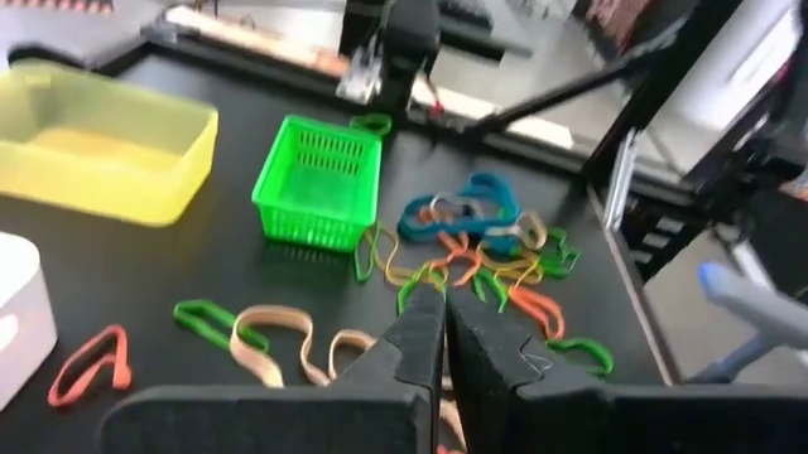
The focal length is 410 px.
**Question:** I'm curious how wide the green basket seen at 316,193 is. No need to be exact. Answer in a sentence.
**Answer:** My estimate is 0.12 meters.

**Question:** Check which of the white basket seen at 27,315 and the yellow basket seen at 107,143 is farther from the camera. Answer in a sentence.
**Answer:** The yellow basket is further away.

**Question:** depth from camera for the green basket seen at 316,193
No need to be exact. Tell me briefly.
**Answer:** Looks like 0.47 meters.

